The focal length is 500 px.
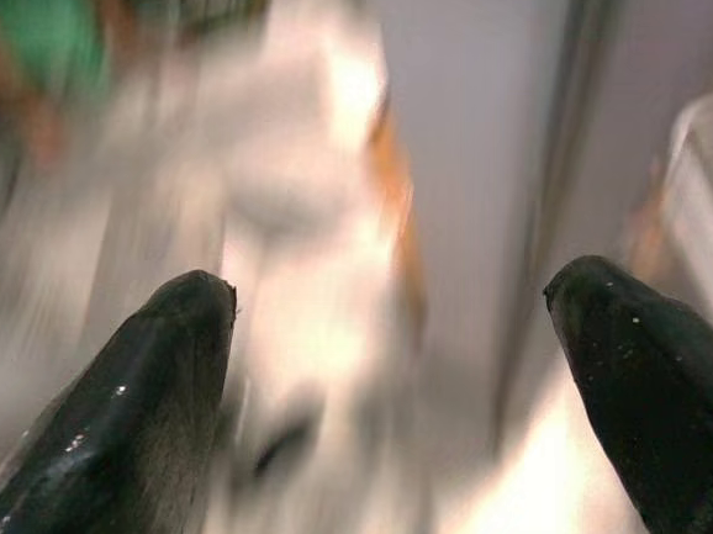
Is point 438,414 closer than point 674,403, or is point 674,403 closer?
point 674,403

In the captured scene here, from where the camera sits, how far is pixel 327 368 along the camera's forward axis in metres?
0.903

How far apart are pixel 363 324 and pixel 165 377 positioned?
2.833 ft

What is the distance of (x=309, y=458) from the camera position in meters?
0.851

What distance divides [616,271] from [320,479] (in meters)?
0.835

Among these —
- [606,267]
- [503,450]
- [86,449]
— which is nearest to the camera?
[86,449]

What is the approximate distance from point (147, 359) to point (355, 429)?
827mm

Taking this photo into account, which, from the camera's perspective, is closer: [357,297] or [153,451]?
[153,451]

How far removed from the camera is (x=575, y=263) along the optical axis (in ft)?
0.317

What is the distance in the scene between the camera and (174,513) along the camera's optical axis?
7.5 centimetres

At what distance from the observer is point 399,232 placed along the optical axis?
1.008 meters

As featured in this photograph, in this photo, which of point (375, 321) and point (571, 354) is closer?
point (571, 354)

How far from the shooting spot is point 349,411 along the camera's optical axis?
865 mm

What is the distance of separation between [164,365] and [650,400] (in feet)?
0.224

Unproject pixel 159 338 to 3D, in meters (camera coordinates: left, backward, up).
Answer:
(0.028, -0.072, -0.010)

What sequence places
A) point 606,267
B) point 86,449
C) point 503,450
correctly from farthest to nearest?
point 503,450
point 606,267
point 86,449

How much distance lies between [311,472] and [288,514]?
74 mm

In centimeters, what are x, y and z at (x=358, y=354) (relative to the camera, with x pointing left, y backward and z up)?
(-0.2, -90.2, -15.7)

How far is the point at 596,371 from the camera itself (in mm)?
86

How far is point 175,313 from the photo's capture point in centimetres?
7.8

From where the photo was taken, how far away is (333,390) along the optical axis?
0.885 metres

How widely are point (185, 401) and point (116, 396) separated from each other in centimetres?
1.3

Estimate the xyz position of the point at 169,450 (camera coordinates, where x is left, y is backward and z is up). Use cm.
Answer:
(2.6, -7.0, -2.5)
